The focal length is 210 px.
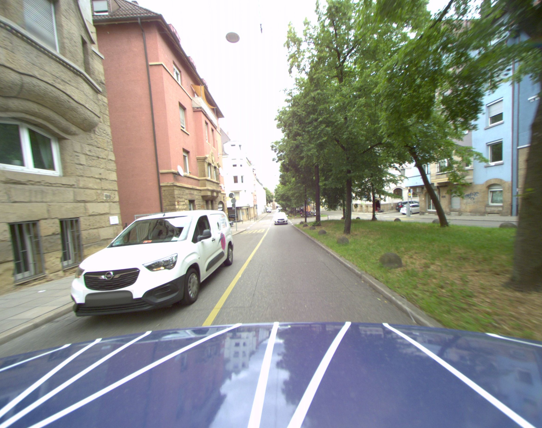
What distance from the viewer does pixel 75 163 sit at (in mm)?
7090

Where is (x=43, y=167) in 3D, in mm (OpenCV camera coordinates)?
(-6946, -1411, 6715)

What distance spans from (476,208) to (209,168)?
2509cm

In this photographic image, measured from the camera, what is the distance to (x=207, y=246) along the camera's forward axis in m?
4.99

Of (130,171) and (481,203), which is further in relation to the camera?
(481,203)

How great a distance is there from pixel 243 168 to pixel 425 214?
100ft

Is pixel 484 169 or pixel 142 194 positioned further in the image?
pixel 484 169

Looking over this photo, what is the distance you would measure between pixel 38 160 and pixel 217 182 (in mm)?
14065

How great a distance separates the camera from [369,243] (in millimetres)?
8359

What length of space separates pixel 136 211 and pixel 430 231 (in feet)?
54.4

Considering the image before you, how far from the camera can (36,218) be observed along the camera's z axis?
586 centimetres

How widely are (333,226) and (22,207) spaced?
50.6ft

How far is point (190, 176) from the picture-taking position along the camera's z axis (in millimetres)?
16706

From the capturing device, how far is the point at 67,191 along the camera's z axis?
6.78 m

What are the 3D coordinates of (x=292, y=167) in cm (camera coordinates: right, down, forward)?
(187, -402, 1847)

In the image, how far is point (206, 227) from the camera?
535 centimetres

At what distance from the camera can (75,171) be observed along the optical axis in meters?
7.10

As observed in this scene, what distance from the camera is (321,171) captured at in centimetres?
1871

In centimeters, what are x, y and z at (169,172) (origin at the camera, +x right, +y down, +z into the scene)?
(-629, -254, 1343)

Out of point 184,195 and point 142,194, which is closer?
point 142,194

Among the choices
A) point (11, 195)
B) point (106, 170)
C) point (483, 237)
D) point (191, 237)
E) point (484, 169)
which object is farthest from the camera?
point (484, 169)

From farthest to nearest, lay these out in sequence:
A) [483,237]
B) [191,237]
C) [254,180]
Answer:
[254,180]
[483,237]
[191,237]

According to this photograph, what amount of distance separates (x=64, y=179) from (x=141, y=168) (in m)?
7.13
